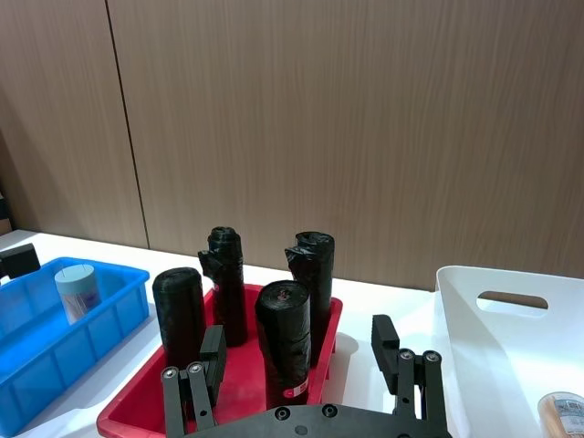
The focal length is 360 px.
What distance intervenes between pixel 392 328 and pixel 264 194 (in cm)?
50.3

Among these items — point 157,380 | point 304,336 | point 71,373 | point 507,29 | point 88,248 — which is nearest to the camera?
point 304,336

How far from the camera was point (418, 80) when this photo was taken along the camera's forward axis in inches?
19.61

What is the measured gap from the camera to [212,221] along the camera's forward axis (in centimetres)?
68.9

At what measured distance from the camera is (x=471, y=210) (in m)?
0.536

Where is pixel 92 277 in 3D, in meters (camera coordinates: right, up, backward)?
(-0.279, -0.082, -0.502)

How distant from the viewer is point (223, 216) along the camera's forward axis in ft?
2.223

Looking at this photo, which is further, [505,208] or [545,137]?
[505,208]

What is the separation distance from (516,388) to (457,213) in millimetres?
245

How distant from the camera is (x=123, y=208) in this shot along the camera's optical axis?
29.22 inches

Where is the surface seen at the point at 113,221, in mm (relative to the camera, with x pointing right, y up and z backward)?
(-378, -4, -763)

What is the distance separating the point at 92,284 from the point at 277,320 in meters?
0.343

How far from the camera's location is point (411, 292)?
1.978 ft

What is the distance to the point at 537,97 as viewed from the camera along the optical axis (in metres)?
0.461

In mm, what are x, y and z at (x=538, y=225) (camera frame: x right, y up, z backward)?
(358, -9, -514)

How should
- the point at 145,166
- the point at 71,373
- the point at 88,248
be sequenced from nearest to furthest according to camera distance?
the point at 71,373, the point at 145,166, the point at 88,248

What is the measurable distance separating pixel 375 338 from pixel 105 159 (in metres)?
0.713

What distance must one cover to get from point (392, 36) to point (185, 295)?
16.88 inches

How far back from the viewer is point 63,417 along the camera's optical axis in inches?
14.95

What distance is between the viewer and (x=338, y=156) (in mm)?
571

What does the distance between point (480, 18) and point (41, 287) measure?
0.719m

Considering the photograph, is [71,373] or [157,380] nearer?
[157,380]

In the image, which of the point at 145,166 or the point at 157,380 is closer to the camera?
the point at 157,380
